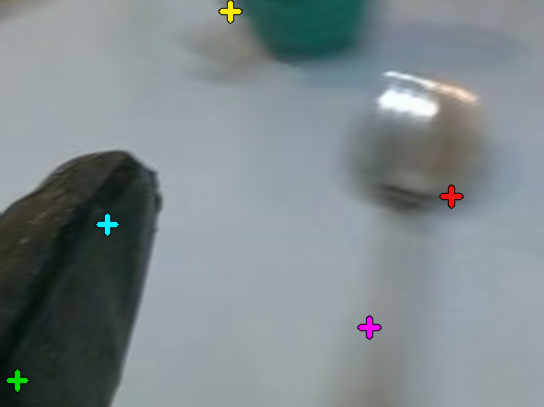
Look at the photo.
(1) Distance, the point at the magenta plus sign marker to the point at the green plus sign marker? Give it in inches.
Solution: 4.7 in
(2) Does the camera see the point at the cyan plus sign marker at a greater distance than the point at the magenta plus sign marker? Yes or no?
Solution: no
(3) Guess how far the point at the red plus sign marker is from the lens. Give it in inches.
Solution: 8.7 in
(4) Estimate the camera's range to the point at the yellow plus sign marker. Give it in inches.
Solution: 16.8 in
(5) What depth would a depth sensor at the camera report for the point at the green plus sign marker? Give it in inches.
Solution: 2.5 in
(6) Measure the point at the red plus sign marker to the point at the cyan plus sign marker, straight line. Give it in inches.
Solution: 6.3 in
